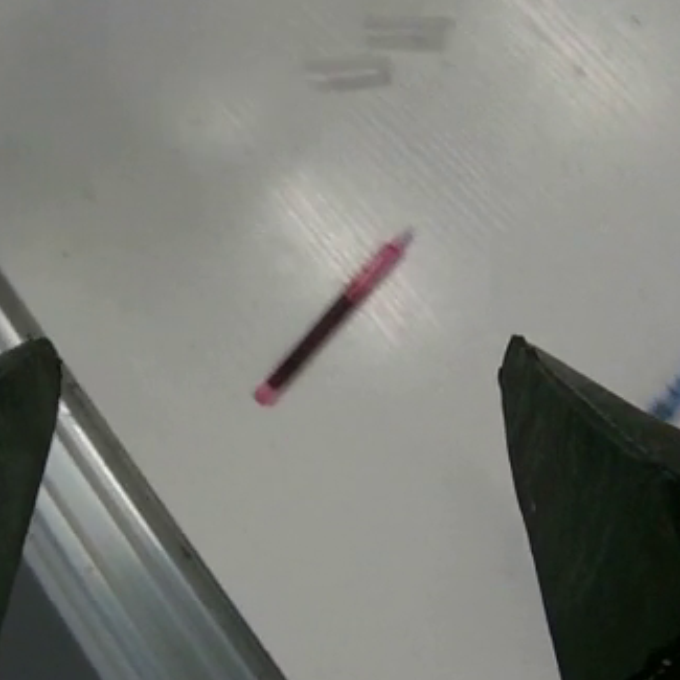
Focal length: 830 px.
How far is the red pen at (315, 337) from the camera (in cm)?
44.4
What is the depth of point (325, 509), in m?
0.43
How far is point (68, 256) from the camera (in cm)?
49.8
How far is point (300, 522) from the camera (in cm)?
43.2
